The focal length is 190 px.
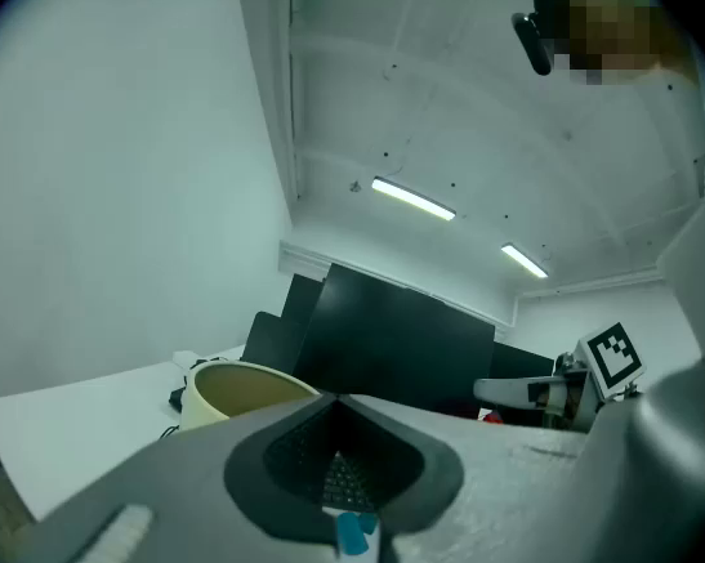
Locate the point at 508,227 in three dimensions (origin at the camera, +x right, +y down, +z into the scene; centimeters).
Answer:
(257.8, -92.5, 277.0)

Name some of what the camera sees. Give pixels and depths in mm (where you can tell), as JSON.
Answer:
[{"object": "container", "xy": [235, 391], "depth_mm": 235}, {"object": "blue block", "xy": [352, 534]}]

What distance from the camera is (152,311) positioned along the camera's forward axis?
0.820 metres

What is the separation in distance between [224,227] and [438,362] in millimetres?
1738

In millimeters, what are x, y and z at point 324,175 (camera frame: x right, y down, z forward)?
(-457, -1825, 3126)

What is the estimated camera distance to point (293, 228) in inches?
130.93

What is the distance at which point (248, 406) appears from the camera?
242 mm

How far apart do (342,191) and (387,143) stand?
120.0cm

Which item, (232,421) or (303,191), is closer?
(232,421)

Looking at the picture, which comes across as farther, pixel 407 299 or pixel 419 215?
pixel 419 215

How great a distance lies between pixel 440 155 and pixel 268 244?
2.584 m

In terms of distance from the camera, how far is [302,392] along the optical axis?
0.851 ft

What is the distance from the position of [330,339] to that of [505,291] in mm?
4702

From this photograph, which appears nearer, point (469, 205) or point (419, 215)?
point (469, 205)

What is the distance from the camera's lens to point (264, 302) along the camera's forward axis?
9.569ft

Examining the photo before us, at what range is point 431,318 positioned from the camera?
1.626 feet

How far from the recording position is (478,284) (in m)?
3.611

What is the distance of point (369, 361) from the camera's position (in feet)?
1.419
